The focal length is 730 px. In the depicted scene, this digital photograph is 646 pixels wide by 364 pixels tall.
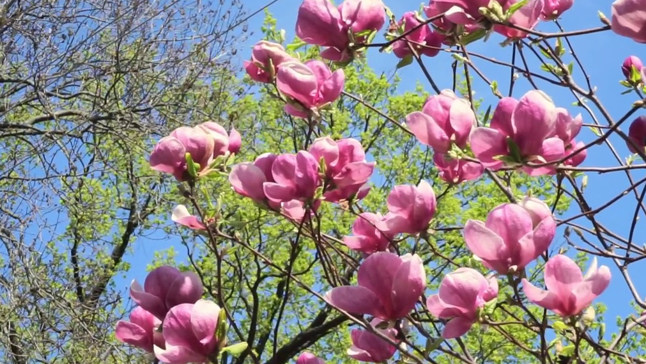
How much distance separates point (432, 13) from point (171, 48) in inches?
208

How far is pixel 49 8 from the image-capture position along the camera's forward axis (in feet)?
18.7

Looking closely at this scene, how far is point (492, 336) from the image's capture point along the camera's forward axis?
751cm

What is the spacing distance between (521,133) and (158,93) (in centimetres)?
551

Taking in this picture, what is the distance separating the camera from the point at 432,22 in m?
1.39

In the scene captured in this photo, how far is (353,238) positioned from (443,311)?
1.19 ft

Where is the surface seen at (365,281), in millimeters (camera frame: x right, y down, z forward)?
(63, 149, 1090)

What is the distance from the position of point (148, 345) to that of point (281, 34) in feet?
2.76

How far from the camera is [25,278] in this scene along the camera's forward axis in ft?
17.3

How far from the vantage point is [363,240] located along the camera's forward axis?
4.68 ft

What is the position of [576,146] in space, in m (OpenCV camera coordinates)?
(0.49, -0.07, 1.39)

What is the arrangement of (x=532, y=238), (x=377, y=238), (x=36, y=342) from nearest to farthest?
(x=532, y=238)
(x=377, y=238)
(x=36, y=342)

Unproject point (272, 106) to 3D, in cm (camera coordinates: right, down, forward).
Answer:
(-63, -94, 913)

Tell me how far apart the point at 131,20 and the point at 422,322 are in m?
5.14

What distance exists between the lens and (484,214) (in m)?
8.39

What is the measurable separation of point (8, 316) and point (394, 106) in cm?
534

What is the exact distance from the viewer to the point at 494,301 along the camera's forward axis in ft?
3.63

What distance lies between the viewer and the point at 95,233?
8522 mm

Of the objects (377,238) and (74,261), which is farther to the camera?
(74,261)

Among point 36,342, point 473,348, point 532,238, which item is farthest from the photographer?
point 473,348

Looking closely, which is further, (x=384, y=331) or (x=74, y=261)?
(x=74, y=261)

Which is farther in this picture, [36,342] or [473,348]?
[473,348]

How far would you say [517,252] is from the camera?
100cm
